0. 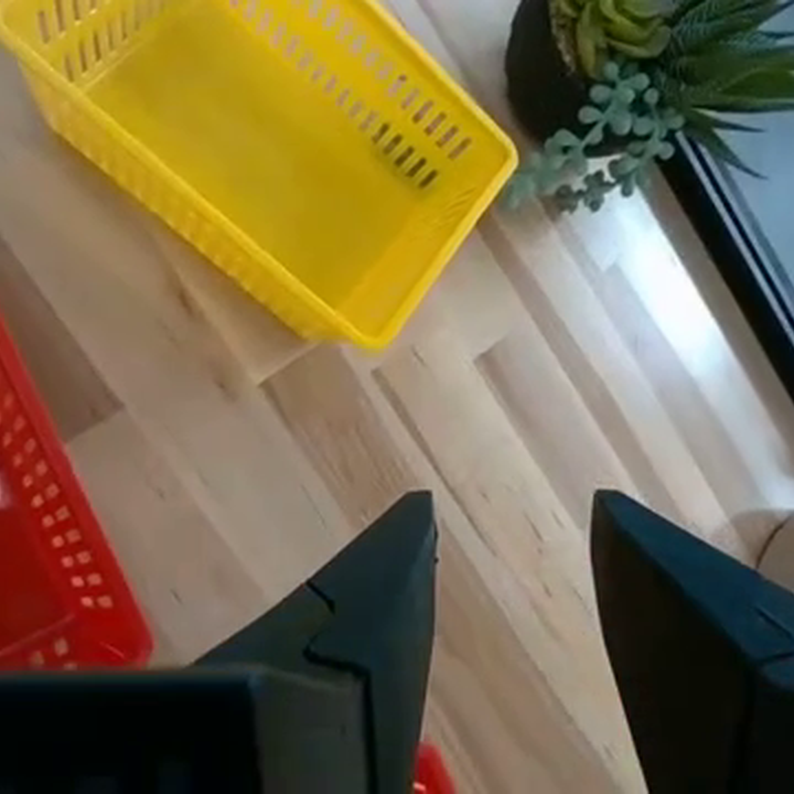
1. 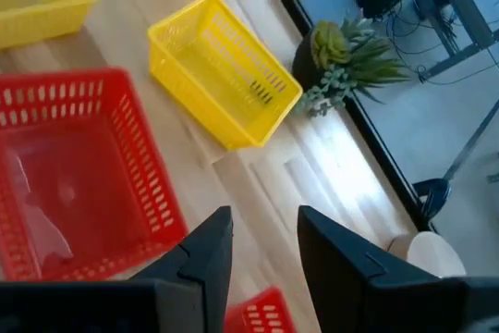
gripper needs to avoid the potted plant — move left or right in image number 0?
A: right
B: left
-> B
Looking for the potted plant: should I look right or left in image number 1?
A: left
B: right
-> B
